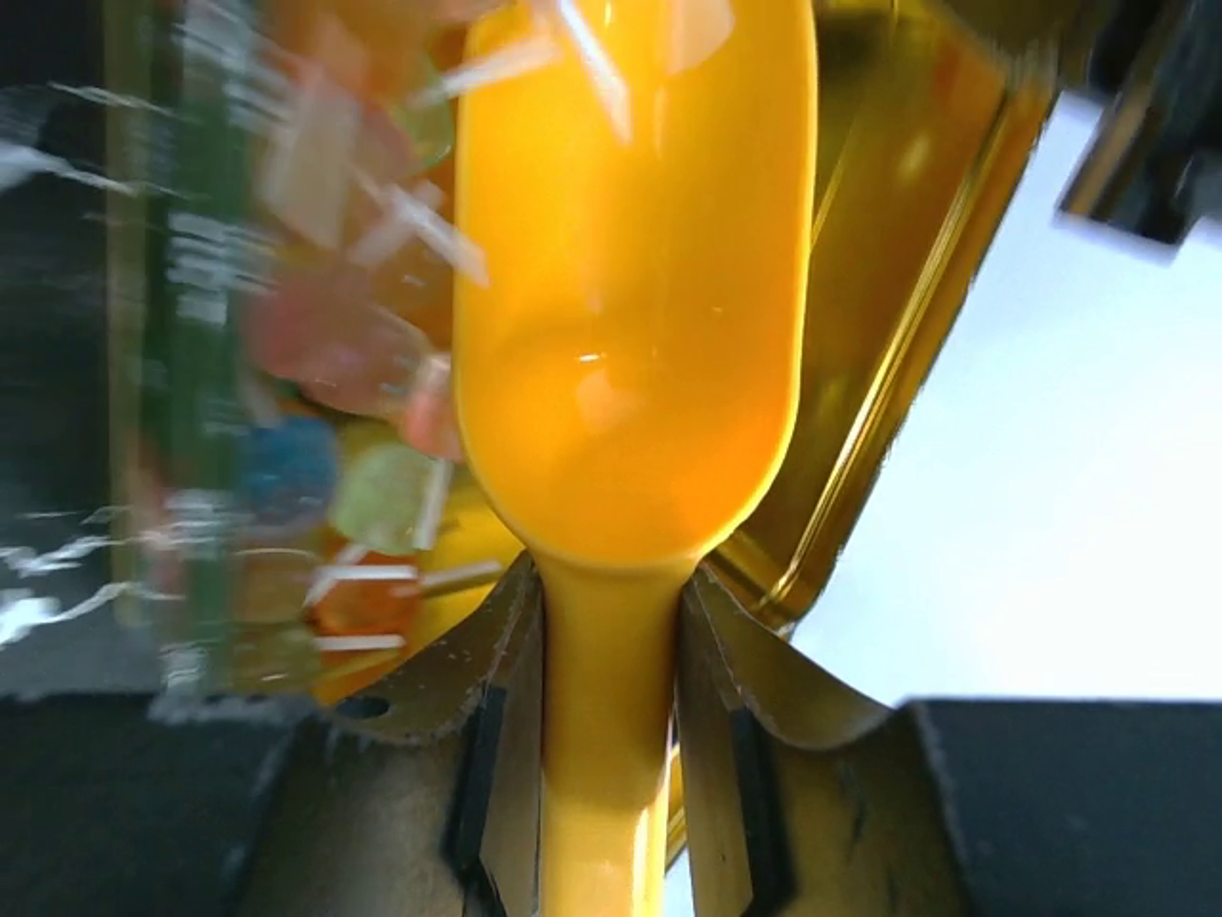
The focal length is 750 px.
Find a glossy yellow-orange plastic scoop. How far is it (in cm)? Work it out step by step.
Location: (625, 344)
Edges: (469, 456), (780, 459)
Apparent size = √((780 - 469)² + (459 - 456)²) = 311 px
Actual size ≈ 4.9 cm
Depth = focal length × actual size / apparent size = 750 × 4.9 / 311 = 11.8 cm
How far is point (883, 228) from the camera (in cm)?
20.0
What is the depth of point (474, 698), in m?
0.078
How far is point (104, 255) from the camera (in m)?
0.113
